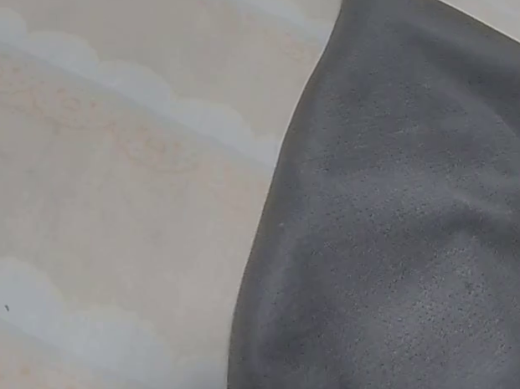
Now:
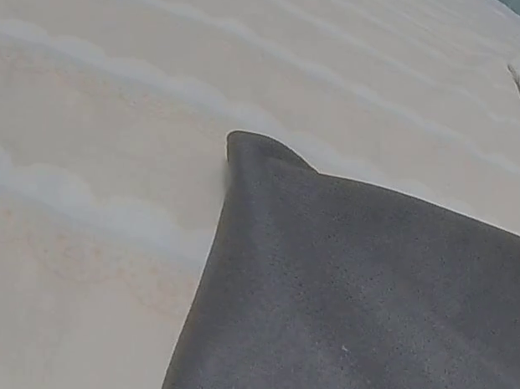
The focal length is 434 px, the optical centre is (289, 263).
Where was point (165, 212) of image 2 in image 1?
[297, 5]
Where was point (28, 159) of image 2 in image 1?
out of view
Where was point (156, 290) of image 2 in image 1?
[292, 44]
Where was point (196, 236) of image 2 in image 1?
[318, 22]
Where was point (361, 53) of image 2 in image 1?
out of view
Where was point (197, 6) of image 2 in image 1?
out of view
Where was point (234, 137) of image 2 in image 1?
out of view
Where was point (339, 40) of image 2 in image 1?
out of view
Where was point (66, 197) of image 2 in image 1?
out of view
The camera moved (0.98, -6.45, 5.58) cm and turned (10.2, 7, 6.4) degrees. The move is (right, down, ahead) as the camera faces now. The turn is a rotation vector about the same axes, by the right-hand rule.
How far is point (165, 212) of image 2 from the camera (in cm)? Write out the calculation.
In image 1: (297, 5)
Lens distortion: too large to triangulate
Depth by eye ≈ 13.7 cm
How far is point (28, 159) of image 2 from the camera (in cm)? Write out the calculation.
In image 1: out of view, so can't triangulate
Depth by eye ≈ 12.6 cm
